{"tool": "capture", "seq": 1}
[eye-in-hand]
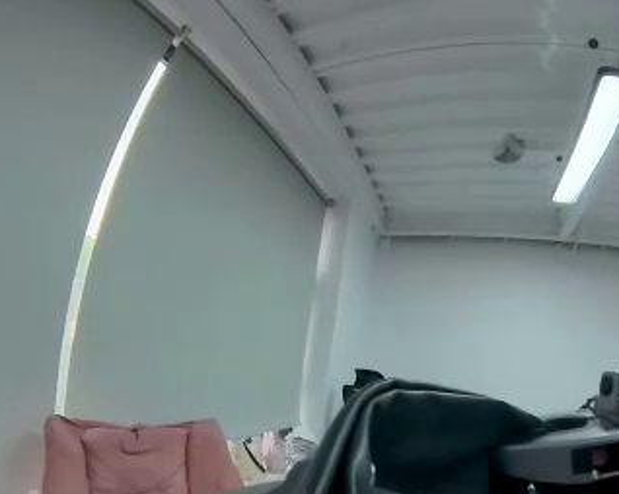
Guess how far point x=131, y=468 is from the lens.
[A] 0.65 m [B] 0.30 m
A
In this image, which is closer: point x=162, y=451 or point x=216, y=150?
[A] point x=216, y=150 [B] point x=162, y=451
B
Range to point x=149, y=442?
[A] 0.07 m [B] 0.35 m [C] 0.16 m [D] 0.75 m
D
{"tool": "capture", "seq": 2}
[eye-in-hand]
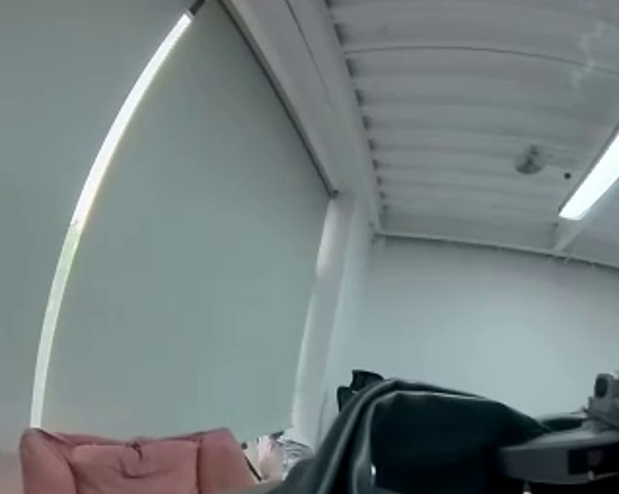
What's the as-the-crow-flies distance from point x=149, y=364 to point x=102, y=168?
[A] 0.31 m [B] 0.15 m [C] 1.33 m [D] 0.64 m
D
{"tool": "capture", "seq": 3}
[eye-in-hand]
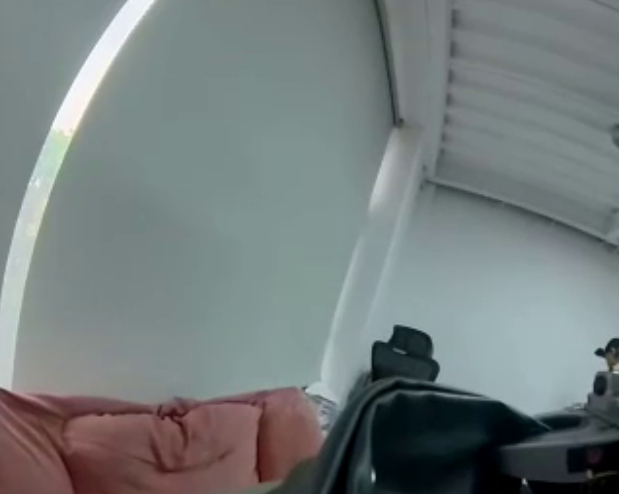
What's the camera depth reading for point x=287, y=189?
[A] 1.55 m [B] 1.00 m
B
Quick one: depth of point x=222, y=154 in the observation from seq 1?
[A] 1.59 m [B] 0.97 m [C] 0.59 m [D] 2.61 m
A
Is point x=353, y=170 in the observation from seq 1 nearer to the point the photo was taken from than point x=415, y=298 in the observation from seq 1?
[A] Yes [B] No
A
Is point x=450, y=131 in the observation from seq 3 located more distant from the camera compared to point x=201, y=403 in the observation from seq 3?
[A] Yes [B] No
A
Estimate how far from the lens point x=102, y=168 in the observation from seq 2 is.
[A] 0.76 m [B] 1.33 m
A
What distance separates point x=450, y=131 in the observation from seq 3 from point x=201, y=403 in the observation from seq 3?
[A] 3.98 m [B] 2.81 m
B
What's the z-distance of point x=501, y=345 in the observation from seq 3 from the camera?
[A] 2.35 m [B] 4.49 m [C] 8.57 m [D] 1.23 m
A
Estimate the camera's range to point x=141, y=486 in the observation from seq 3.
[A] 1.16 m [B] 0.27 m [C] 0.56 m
B
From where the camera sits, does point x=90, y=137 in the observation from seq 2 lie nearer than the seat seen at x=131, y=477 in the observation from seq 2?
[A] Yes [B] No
B
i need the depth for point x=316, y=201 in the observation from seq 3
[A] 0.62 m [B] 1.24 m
B
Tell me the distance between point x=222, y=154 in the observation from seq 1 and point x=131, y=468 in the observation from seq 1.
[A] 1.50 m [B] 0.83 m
A
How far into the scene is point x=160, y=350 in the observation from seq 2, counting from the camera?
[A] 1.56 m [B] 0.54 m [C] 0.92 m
C
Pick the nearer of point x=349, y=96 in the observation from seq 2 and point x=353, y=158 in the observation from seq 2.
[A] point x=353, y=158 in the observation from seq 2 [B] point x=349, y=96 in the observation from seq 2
B
